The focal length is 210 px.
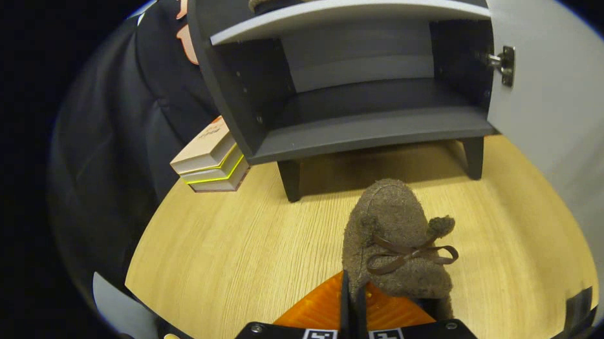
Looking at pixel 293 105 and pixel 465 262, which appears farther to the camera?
pixel 293 105

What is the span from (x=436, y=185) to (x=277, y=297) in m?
0.29

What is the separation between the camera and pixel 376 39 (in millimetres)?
352

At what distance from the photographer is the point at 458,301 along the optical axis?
13.1 cm

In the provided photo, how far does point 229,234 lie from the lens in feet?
1.09

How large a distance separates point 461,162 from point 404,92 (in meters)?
0.17

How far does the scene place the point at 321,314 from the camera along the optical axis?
0.260ft

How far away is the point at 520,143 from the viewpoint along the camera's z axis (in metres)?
0.12

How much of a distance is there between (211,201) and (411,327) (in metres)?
0.45

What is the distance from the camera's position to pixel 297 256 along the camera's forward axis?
10.16 inches

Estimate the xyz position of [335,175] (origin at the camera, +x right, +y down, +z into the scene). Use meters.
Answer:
(0.058, 0.011, 0.360)

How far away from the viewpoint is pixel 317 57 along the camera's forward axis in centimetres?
40.9

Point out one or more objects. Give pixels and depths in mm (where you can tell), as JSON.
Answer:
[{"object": "wooden table", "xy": [222, 250], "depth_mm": 309}, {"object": "brown fuzzy shoe", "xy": [397, 237]}, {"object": "metal hinge", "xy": [504, 65]}, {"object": "dark grey shoe cabinet", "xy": [371, 134], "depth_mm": 234}]

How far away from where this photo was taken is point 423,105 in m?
0.26

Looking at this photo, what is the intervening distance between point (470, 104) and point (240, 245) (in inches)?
17.27

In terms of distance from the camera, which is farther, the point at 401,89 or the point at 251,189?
the point at 251,189

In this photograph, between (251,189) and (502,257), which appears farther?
(251,189)

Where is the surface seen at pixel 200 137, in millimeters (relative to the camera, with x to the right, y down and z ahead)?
(-261, -96, 489)
